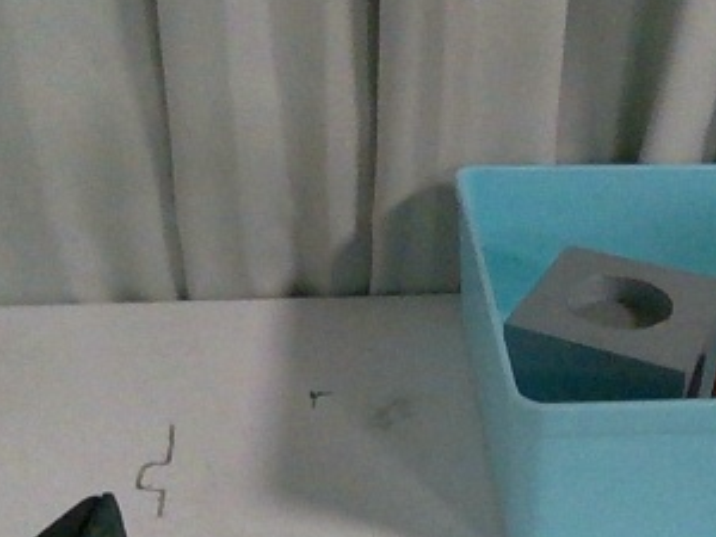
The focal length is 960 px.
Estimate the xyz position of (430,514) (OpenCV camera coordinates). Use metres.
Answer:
(0.036, 0.121, 0.466)

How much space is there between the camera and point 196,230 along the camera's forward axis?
61.3 cm

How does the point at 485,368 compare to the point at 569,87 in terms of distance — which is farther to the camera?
the point at 569,87

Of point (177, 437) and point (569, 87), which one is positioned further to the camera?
point (569, 87)

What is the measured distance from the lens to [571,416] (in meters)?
0.366

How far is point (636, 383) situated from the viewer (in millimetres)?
434

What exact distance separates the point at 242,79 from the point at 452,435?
0.233 meters

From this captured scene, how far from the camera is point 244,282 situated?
2.107 ft

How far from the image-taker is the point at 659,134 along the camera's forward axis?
0.583 meters

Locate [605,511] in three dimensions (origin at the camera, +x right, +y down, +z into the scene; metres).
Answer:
(0.106, 0.104, 0.400)

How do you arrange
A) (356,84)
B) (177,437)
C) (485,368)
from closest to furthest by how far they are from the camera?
(485,368)
(177,437)
(356,84)

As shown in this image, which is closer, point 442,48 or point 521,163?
point 442,48

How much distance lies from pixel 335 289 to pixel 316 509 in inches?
8.24

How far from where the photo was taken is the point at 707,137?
0.593 m

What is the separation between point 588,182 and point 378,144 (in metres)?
0.130

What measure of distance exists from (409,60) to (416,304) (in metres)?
0.172

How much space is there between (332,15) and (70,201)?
0.202 m

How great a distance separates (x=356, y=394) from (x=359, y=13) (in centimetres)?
21.6

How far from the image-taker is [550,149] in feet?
1.929

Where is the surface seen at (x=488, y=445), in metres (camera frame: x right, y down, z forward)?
(0.067, 0.091, 0.485)

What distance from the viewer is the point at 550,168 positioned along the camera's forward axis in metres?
0.574

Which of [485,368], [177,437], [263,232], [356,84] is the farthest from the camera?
[263,232]

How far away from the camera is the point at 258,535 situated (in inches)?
17.94
